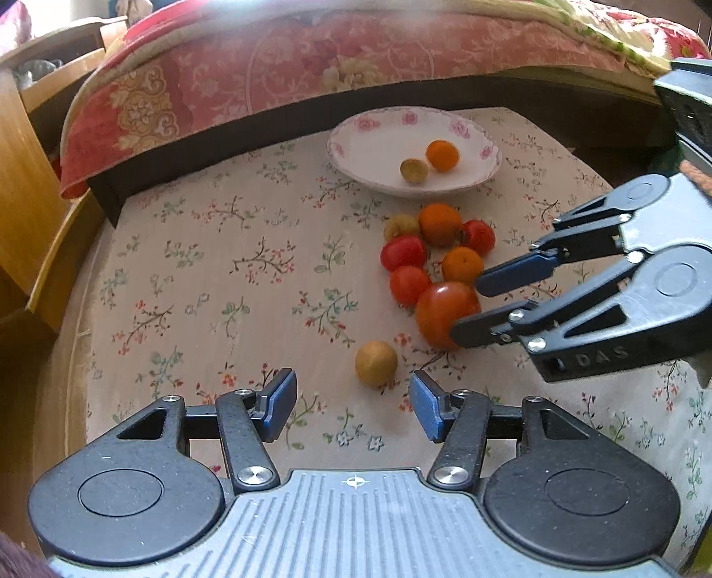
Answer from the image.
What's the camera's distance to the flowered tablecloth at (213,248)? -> It's roughly 27.9 cm from the lens.
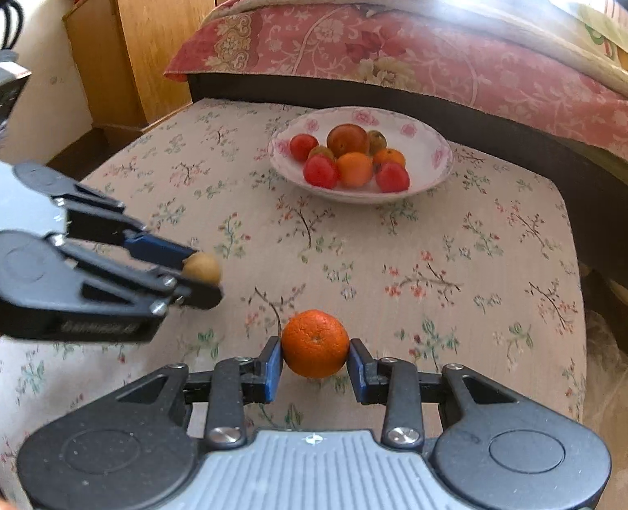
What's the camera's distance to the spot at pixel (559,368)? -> It's roughly 15.1 cm from the lens.
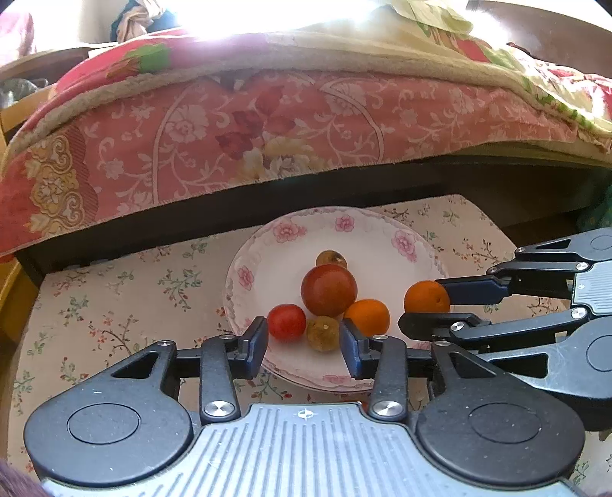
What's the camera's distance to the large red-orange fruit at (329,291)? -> It's roughly 20.3 cm from the lens.
